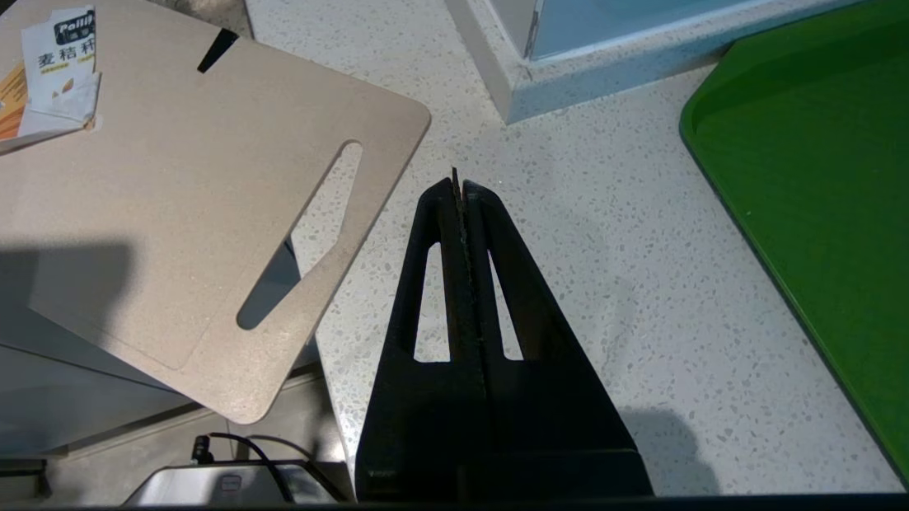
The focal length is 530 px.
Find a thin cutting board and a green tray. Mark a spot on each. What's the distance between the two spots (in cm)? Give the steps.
Thin cutting board: at (124, 221), depth ≈ 36.0 cm
Green tray: at (808, 122), depth ≈ 37.4 cm
Offset in the image plane ≈ 48.4 cm
Depth offset = 37.4 − 36.0 = 1.4 cm
Distance = √(offset in the image plane² + depth offset²) = √(48.4² + 1.4²) = 48.4 cm
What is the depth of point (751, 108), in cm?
38.1
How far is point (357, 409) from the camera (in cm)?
30.2
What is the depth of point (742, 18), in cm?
36.5
